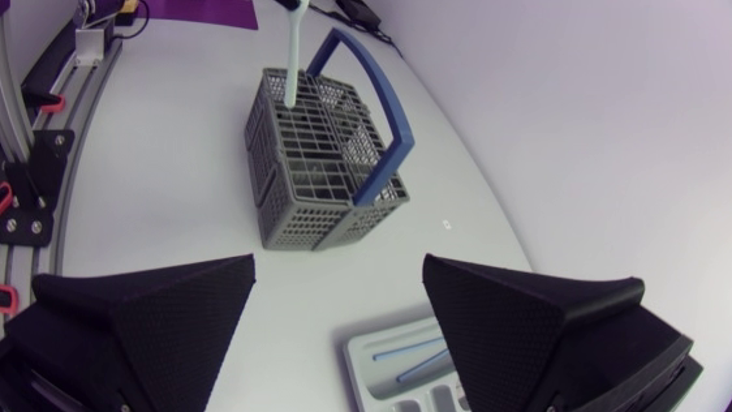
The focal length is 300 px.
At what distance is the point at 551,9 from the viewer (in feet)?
1.774

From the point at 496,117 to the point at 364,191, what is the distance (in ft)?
2.045

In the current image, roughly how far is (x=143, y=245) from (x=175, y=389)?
0.298m

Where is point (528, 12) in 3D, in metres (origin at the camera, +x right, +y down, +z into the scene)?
(0.465, -0.519, 0.600)

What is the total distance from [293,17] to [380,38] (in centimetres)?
93.3

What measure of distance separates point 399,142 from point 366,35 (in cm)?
93.2

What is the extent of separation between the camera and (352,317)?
0.358m

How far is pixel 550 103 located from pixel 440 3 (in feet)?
1.781

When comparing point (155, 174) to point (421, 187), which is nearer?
point (155, 174)

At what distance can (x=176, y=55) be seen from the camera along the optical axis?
1.434ft

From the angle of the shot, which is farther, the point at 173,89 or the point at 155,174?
the point at 173,89

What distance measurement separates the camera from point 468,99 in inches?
31.91

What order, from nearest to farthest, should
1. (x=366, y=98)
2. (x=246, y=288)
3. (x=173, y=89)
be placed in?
(x=246, y=288)
(x=173, y=89)
(x=366, y=98)

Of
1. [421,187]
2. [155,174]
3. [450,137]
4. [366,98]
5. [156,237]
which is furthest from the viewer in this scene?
[450,137]

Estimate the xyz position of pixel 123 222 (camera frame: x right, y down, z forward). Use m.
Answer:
(-0.278, 0.025, 0.257)

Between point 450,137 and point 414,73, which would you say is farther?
point 414,73

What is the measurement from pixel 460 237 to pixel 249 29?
2.294 ft

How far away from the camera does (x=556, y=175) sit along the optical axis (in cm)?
61.4

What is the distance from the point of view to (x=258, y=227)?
358 millimetres

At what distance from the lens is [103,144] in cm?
28.0

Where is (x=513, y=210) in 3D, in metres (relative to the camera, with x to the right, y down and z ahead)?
(0.392, 0.017, 0.716)

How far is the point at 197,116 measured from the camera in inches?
15.52

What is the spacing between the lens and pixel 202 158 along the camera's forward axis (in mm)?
363
